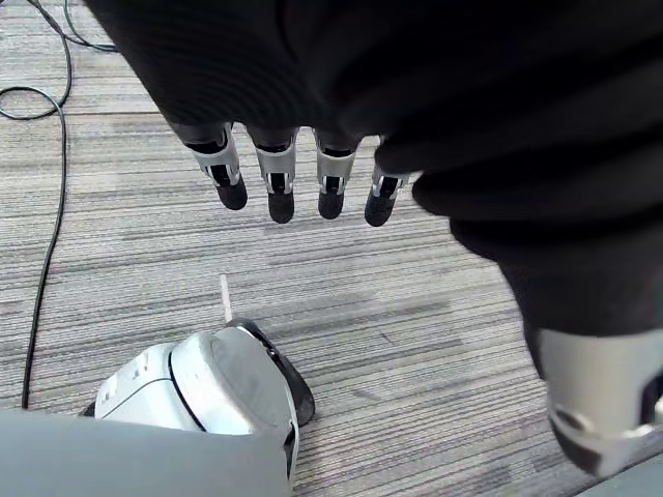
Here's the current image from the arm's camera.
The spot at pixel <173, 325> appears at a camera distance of 451 millimeters.
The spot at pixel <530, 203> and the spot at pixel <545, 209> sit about 4 millimeters from each other.
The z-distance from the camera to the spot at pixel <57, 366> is 408 millimeters.
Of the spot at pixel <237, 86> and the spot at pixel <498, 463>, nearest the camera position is the spot at pixel <237, 86>.
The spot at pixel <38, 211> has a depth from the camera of 463 millimeters.
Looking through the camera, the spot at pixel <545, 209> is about 78 millimeters away.
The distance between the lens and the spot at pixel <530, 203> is 78 millimeters.
